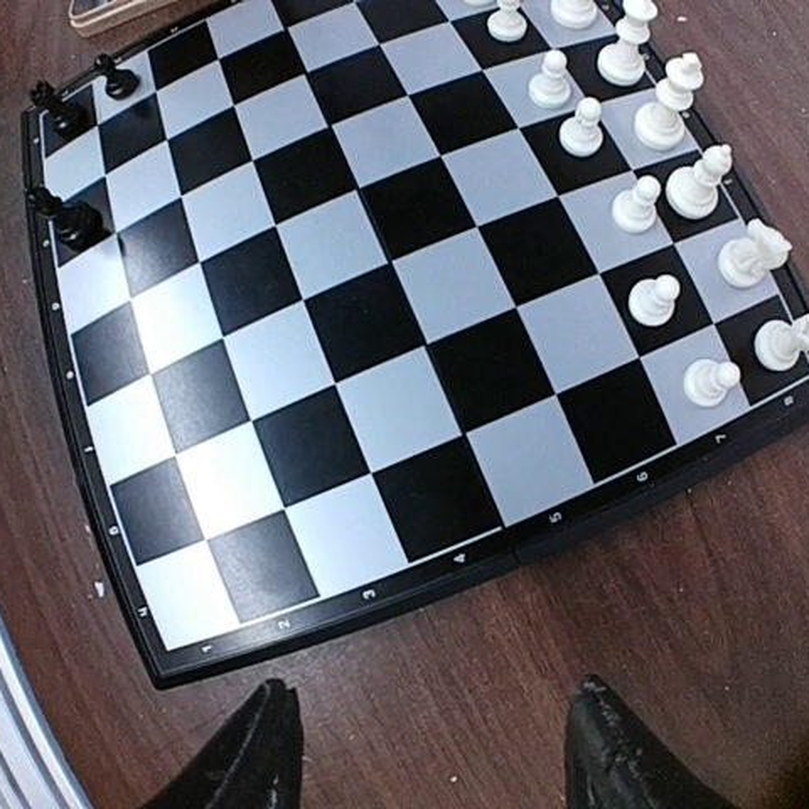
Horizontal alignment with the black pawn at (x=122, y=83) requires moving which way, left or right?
Left

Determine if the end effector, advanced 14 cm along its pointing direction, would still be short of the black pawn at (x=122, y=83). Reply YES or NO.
YES

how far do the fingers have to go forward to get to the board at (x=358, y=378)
111 mm

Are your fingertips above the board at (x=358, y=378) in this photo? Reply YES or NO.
NO

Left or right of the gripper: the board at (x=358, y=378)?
Left

